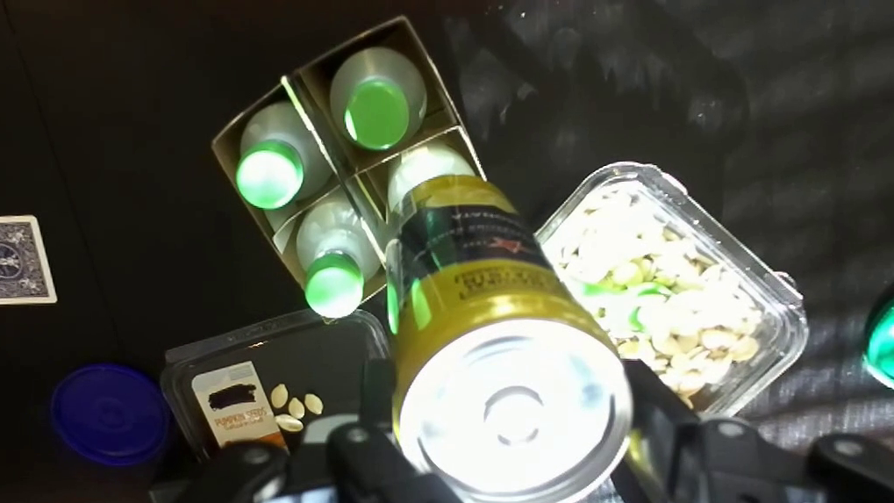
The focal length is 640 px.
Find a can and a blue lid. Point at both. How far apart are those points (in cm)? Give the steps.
Can: pixel (511, 398), depth ≈ 14.4 cm
Blue lid: pixel (110, 415), depth ≈ 50.3 cm
Gap across the image ≈ 25.3 cm
Depth gap = 50.3 − 14.4 = 35.9 cm
Distance = √(gap across the image² + depth gap²) = √(25.3² + 35.9²) = 43.9 cm
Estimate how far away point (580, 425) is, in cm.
15.0
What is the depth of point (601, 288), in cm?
39.5
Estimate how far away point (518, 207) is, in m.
0.442
